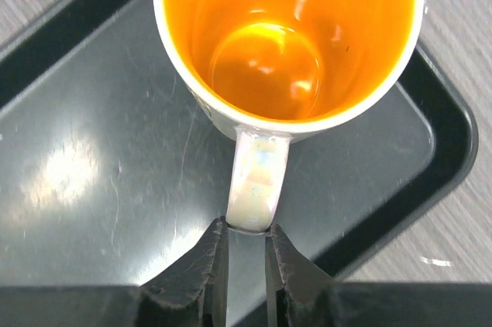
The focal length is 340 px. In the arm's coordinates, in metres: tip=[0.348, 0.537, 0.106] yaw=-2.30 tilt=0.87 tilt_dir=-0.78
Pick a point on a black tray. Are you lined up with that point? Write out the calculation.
Black tray: at (81, 154)
Spot straight below the gripper: (247, 230)
Gap right in the image ≈ -0.107 m
Gap up in the image ≈ 0.042 m
Image right, in the arm's axes = (cos(yaw), sin(yaw)) = (cos(-2.30), sin(-2.30)) = (-0.666, -0.746)
Image up, in the arm's axes = (-sin(yaw), cos(yaw)) = (0.746, -0.666)
Move = gap right * image right + gap up * image up = -0.107 * (-0.666, -0.746) + 0.042 * (0.746, -0.666) = (0.103, 0.052) m
New position = tip + move = (0.348, 0.537) + (0.103, 0.052) = (0.451, 0.589) m
Length of the move = sqrt(0.103^2 + 0.052^2) = 0.115 m
Lined up (within 0.02 m)? 0.115 >= 0.02, so no
